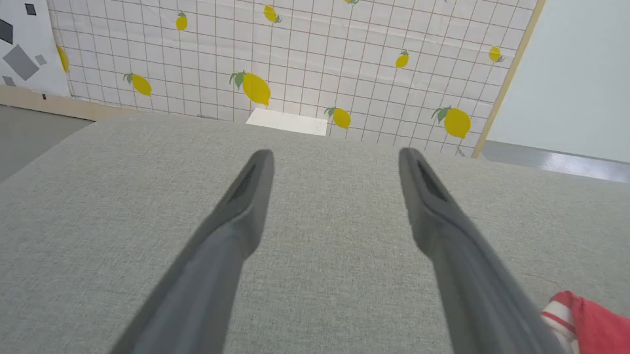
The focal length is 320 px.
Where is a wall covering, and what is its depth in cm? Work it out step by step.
Pixel: (342, 17)
Endpoints: (55, 34), (522, 34)
Size in pixels = 522 - 55 = 467 px
Actual size: about 127.4 cm
Distance from the camera = focal length * actual size / size in pixels = 320 * 127.4 / 467 = 87.3 cm
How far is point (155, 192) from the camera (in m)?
0.292
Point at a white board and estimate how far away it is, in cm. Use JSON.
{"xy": [625, 93], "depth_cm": 103.6}
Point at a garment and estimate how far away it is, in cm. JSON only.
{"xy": [622, 353], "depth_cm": 18.4}
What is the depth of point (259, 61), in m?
0.889
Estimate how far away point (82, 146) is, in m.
0.357
